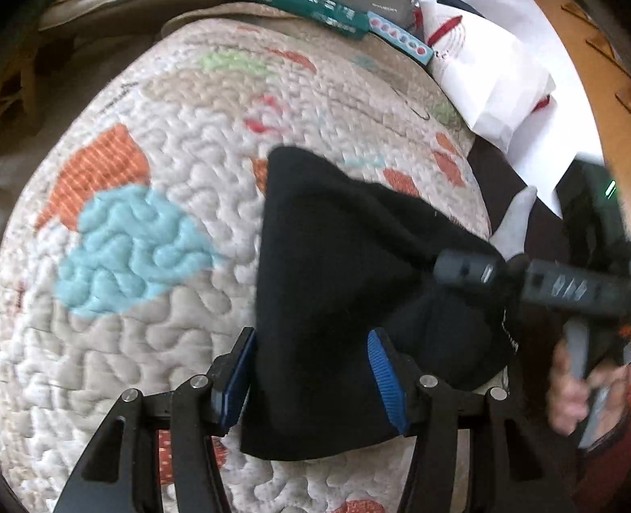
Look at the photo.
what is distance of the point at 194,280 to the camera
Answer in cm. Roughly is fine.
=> Maybe 12 centimeters.
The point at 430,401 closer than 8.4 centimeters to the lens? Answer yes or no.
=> Yes.
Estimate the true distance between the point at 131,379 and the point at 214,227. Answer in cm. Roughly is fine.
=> 10 centimeters
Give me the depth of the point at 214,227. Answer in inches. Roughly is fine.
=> 5 inches.
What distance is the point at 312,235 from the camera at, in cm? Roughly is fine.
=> Estimated at 13 centimeters.
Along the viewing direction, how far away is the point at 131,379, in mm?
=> 81 millimeters from the camera.
